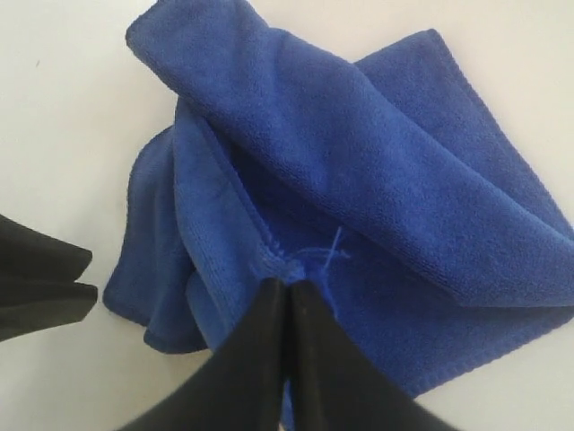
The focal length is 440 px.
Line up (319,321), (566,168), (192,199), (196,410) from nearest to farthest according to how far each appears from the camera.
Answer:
(196,410), (319,321), (192,199), (566,168)

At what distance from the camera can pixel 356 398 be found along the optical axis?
0.067 m

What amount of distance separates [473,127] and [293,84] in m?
0.102

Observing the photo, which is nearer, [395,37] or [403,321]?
[403,321]

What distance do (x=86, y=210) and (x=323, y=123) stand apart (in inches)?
6.50

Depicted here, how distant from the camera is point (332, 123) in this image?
0.224 metres

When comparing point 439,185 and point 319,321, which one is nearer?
point 319,321

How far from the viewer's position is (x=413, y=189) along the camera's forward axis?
0.708ft

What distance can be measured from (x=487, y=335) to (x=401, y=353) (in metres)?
0.041

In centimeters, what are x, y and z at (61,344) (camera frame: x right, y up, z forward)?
(-12.9, -8.4, 25.7)

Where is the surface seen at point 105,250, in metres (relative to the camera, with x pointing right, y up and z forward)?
(-0.110, -0.032, 0.272)

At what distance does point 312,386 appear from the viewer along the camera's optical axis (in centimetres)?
7.1

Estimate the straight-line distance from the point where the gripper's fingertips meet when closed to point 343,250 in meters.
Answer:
0.110

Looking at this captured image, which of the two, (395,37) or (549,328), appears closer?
(549,328)

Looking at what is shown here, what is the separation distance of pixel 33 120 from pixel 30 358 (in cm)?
16.4

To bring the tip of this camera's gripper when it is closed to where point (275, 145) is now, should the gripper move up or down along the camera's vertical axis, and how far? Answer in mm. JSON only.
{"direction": "up", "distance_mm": 57}

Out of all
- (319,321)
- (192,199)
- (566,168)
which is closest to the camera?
(319,321)

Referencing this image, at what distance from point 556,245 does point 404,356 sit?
0.275 feet

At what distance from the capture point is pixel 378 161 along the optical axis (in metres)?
0.219

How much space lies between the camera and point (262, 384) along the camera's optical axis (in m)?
0.071

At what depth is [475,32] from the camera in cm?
27.8

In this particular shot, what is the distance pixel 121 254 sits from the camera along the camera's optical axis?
0.822 ft

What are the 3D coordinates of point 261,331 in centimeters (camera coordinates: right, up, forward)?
(-0.5, -2.7, 8.8)

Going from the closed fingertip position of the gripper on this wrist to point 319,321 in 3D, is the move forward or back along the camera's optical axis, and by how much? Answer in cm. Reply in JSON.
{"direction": "back", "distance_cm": 2.7}

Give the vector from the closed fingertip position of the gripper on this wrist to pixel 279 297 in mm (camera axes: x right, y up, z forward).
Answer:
(-1, 9, -17)

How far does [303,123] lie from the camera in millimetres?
224

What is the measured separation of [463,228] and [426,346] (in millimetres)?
59
